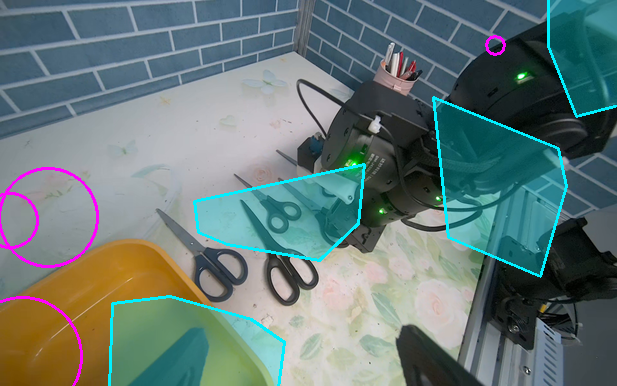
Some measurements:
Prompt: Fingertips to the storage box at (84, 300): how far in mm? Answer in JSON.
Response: {"value_mm": 275}

